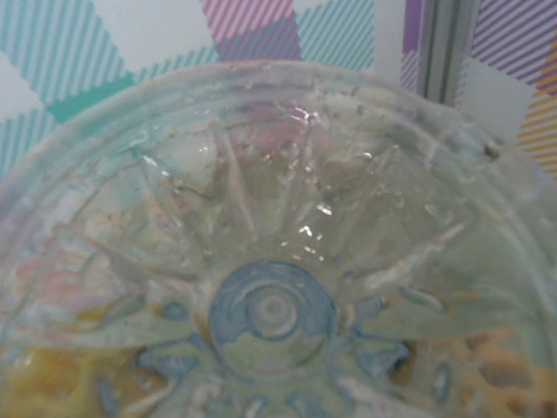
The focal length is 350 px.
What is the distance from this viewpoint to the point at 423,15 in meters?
0.401

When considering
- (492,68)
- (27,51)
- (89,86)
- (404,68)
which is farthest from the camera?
(404,68)

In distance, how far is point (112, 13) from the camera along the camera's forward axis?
30.2 cm

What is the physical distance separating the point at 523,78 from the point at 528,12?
0.199 ft

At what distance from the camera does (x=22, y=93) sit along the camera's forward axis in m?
0.318

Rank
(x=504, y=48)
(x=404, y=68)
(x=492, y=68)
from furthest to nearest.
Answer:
1. (x=404, y=68)
2. (x=492, y=68)
3. (x=504, y=48)

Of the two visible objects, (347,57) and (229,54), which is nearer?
(229,54)

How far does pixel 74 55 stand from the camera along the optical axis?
1.025 feet

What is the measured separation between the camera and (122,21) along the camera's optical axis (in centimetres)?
30.8

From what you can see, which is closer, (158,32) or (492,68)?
(158,32)

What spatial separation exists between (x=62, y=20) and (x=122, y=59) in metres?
0.054

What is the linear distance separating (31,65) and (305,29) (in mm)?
263

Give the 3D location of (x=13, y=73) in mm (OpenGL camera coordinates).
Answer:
(-235, 120, -306)

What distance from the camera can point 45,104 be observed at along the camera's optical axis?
332 millimetres

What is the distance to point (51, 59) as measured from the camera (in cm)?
30.8

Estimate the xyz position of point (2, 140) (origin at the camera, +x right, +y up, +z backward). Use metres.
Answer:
(-0.272, 0.067, -0.339)

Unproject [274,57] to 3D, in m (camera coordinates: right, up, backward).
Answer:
(-0.004, 0.163, -0.380)

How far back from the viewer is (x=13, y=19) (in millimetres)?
282

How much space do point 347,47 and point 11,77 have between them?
0.337 m

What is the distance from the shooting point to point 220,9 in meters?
0.329

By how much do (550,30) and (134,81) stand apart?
1.266 ft

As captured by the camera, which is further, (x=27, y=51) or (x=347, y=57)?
(x=347, y=57)

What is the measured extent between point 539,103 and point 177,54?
0.361 meters
